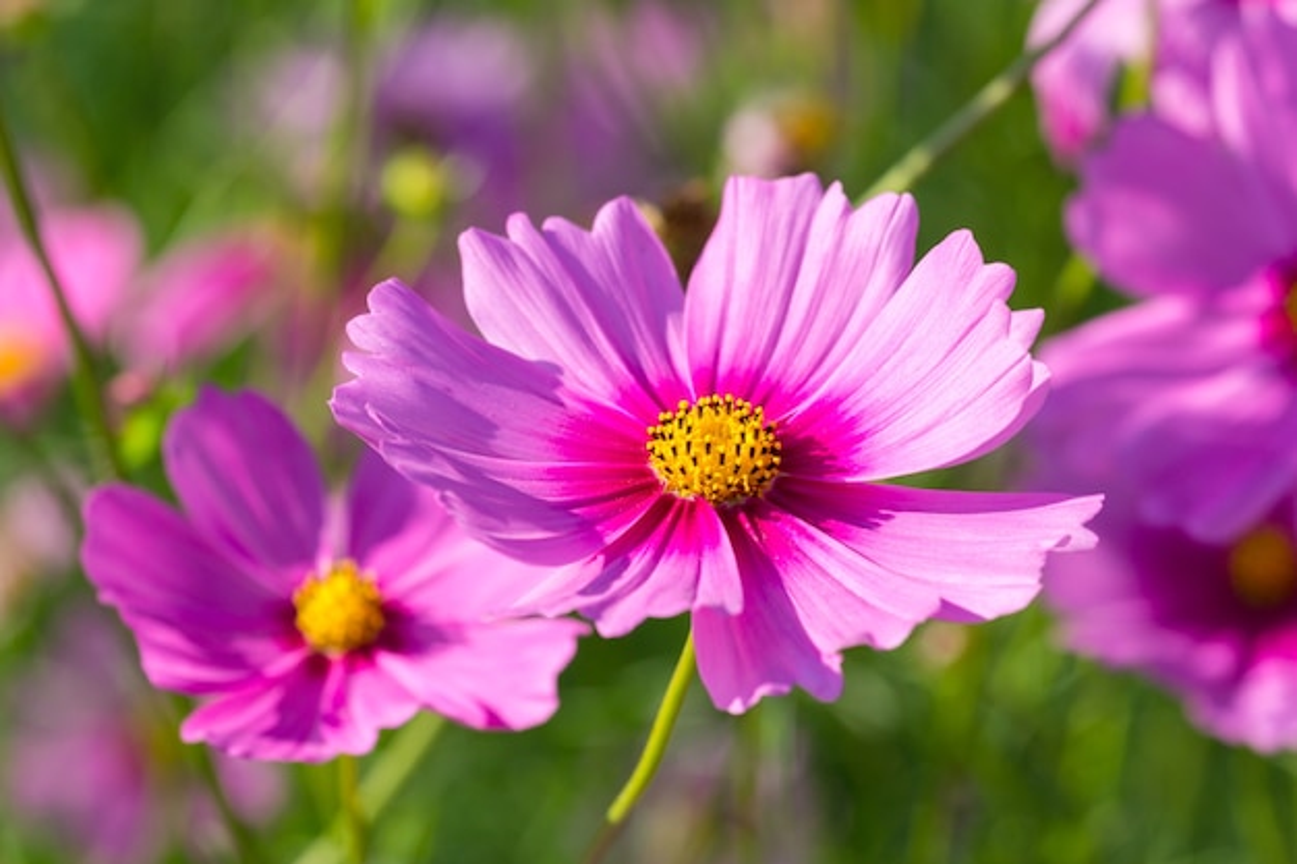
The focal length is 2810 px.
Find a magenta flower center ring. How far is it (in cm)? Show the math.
Location: (715, 450)
Edges: (647, 444), (780, 456)
Apparent span = sqrt((780 - 647)^2 + (456 - 444)^2) = 134 px
Real span: about 1.4 cm
Depth = focal length * real span / apparent span = 2810 * 1.4 / 134 = 29.4 cm
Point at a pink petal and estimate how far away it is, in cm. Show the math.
Location: (925, 564)
Edges: (792, 539), (1090, 543)
Apparent span = sqrt((1090 - 792)^2 + (543 - 539)^2) = 298 px
Real span: about 3.0 cm
Depth = focal length * real span / apparent span = 2810 * 3.0 / 298 = 28.3 cm
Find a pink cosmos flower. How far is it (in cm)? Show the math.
Location: (726, 425)
Edges: (347, 363), (1092, 500)
Apparent span = sqrt((1092 - 347)^2 + (500 - 363)^2) = 757 px
Real span: about 7.9 cm
Depth = focal length * real span / apparent span = 2810 * 7.9 / 757 = 29.3 cm
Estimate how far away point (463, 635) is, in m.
0.307
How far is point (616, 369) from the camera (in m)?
0.306
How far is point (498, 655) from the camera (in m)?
0.299
